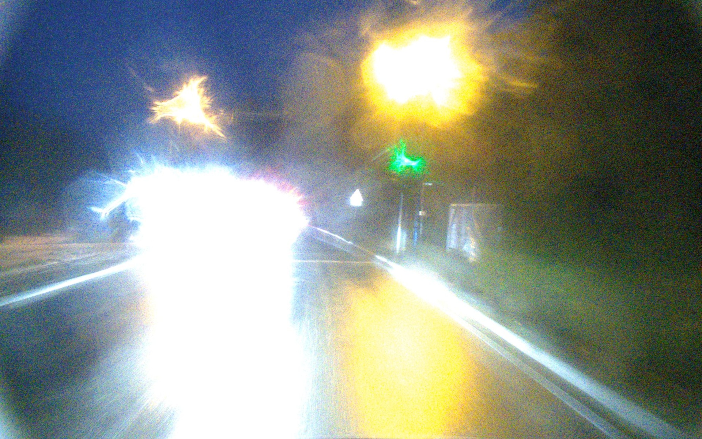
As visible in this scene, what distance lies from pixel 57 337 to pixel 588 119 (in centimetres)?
682

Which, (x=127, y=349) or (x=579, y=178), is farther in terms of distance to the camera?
(x=579, y=178)

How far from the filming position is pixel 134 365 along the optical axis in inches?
237

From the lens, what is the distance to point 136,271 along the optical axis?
1493 cm

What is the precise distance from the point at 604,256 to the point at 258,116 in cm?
2080

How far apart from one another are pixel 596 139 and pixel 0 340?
301 inches

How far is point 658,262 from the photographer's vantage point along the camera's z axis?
5972 millimetres

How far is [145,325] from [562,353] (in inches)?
215

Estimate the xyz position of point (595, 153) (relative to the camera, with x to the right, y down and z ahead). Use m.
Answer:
(3.07, -0.77, 7.61)

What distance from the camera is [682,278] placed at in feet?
19.1

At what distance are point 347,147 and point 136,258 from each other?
24.7 metres

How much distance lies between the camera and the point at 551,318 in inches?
368

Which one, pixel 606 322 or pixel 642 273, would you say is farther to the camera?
pixel 606 322

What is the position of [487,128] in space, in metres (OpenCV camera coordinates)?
(6.67, -4.24, 30.22)

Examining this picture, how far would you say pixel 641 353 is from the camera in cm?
669

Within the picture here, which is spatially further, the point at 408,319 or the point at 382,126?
the point at 382,126

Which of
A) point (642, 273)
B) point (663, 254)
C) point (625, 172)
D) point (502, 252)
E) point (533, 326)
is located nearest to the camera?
point (663, 254)

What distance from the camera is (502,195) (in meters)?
12.3

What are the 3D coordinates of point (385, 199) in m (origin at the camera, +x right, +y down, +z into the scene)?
(2.03, -1.12, 40.94)

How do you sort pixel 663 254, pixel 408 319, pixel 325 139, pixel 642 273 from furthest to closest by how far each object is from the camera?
pixel 325 139 → pixel 408 319 → pixel 642 273 → pixel 663 254

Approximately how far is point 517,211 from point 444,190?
770 inches

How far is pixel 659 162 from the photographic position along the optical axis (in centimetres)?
682

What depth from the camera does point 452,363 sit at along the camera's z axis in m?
6.23
